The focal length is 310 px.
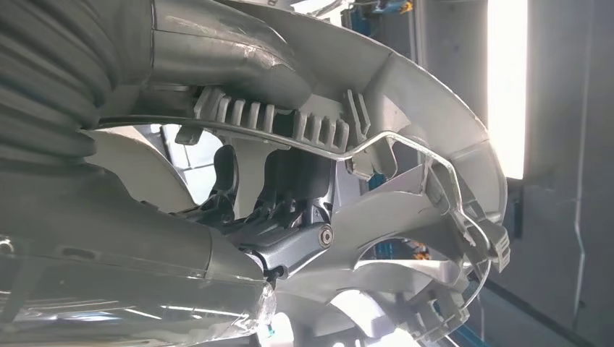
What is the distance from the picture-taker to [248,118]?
0.11m

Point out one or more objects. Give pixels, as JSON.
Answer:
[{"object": "wire ring", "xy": [405, 141]}]
